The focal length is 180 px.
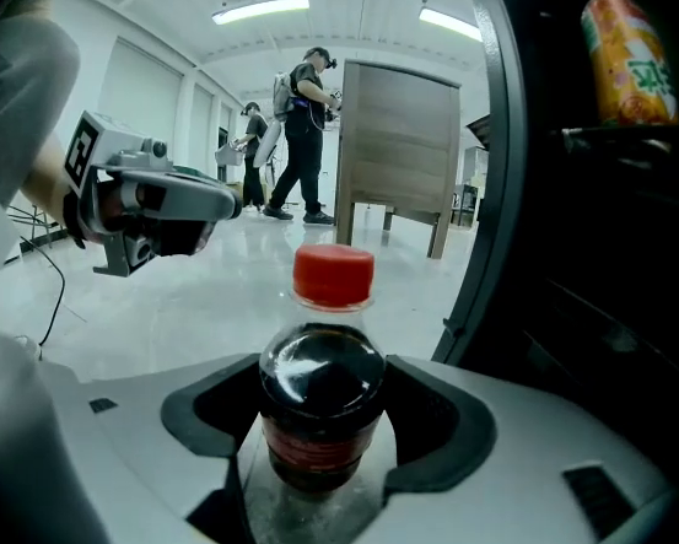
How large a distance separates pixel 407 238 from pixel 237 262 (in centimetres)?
99.9

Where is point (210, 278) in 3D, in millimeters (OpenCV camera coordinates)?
(-330, 18, 413)

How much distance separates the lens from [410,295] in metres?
0.43

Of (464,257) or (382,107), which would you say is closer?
(382,107)

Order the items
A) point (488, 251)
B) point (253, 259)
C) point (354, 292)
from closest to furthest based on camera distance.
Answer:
point (354, 292) → point (488, 251) → point (253, 259)

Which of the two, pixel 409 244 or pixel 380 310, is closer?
pixel 380 310

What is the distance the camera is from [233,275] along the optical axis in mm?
443

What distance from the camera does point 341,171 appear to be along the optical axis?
61.2 cm

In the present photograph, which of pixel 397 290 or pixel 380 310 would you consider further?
pixel 397 290

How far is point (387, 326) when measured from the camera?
317 mm

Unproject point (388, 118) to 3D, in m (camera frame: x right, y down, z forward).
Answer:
(0.187, -0.552, 0.543)

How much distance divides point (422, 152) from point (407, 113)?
0.524ft

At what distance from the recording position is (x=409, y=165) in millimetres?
612

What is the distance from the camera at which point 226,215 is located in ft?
0.42

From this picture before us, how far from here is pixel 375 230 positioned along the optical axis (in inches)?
52.13

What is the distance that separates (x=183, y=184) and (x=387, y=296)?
0.41m

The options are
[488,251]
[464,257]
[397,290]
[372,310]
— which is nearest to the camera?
[488,251]

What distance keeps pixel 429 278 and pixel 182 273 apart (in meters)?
0.73

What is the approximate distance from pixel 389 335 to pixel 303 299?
0.814ft

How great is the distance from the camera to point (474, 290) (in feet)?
0.38

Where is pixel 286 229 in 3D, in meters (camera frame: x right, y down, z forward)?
(-0.369, -0.302, 1.241)

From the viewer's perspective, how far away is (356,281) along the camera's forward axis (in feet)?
0.27

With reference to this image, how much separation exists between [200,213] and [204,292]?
312mm
